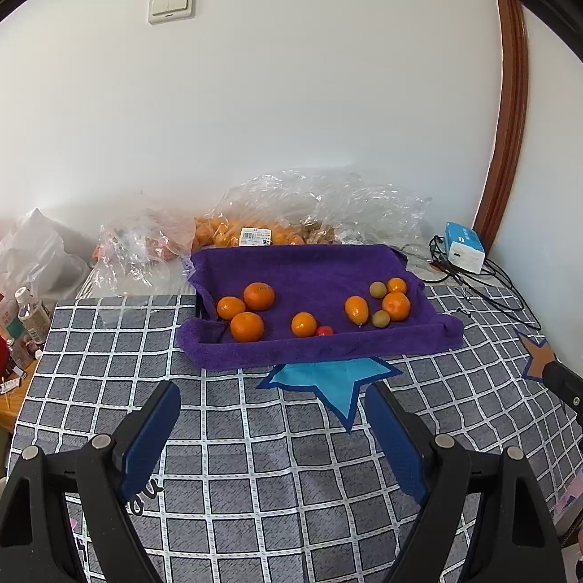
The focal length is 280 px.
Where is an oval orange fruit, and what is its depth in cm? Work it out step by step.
Position in the image: (245, 326)
Edges: (230, 326), (263, 326)
Size in pixels = 263 - 230 = 33 px
Real size ≈ 4.0 cm
Depth = focal length * real size / size in pixels = 280 * 4.0 / 33 = 33.9 cm
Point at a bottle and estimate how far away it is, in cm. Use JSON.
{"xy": [36, 318], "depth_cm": 37.2}
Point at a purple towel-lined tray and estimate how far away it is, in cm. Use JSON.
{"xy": [311, 278], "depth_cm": 43.7}
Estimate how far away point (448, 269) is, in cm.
49.4
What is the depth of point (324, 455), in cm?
23.7
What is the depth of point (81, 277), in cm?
52.0
